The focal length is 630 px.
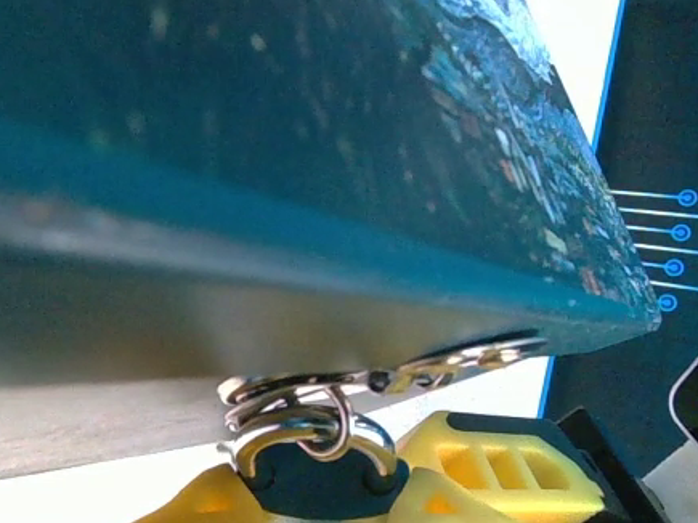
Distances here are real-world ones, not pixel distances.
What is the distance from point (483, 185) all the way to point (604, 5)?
24.77 inches

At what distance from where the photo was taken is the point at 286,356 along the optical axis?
66 millimetres

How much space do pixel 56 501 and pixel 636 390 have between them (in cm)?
61.3

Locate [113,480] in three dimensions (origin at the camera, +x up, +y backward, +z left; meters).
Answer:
(-0.066, -0.183, 0.071)

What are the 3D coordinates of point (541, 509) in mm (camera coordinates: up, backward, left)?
(-52, -131, -41)

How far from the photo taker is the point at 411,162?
6.0 cm

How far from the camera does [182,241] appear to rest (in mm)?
37

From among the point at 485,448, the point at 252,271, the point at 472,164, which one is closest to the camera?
the point at 252,271

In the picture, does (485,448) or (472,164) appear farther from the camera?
(485,448)

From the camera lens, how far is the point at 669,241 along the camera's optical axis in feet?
2.168

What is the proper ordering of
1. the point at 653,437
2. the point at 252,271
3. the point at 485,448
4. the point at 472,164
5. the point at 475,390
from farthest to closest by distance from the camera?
the point at 653,437 > the point at 475,390 > the point at 485,448 > the point at 472,164 > the point at 252,271

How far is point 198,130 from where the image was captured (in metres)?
0.039

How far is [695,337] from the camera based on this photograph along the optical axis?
63.3 centimetres

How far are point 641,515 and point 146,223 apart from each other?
152mm

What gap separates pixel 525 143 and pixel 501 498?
75mm

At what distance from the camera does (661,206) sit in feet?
2.201

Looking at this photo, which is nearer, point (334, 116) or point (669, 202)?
point (334, 116)

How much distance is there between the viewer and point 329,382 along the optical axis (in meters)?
0.080

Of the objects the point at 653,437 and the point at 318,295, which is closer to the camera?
the point at 318,295

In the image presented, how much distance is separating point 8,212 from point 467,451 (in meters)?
0.123

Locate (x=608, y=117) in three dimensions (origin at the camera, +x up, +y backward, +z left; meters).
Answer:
(0.160, -0.716, -0.290)

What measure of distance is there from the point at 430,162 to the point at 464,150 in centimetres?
1.1

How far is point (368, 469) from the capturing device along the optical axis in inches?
3.38
